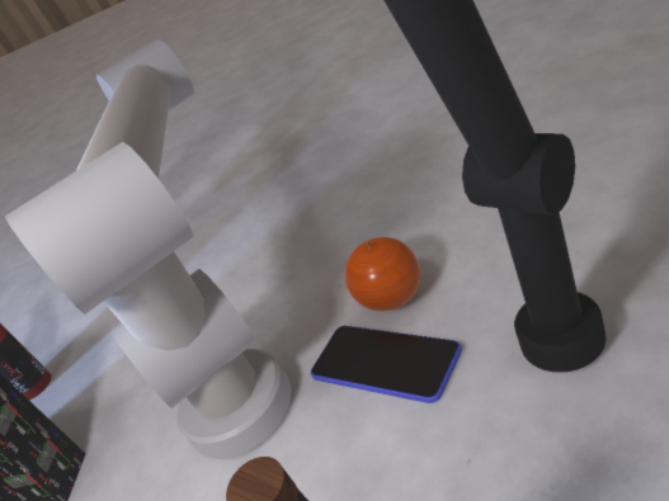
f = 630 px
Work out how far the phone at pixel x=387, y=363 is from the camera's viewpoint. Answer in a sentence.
The phone at pixel x=387, y=363 lies at roughly 63.5 cm from the camera.
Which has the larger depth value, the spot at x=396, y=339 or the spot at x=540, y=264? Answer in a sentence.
In this photo, of the spot at x=396, y=339 and the spot at x=540, y=264, the more distant one is the spot at x=396, y=339.
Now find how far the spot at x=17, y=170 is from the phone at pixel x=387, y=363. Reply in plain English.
Straight-line distance, the phone at pixel x=387, y=363 to the spot at x=17, y=170: 139.4 cm.
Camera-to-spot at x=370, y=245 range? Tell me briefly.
The scene depth at the spot at x=370, y=245 is 67.2 cm.
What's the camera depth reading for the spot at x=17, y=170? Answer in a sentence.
Along the camera's viewing axis, the spot at x=17, y=170 is 166.7 cm out.
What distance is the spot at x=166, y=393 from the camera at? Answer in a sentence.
From where the picture was taken, the spot at x=166, y=393 is about 56.7 cm away.
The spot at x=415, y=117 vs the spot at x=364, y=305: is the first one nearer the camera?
No
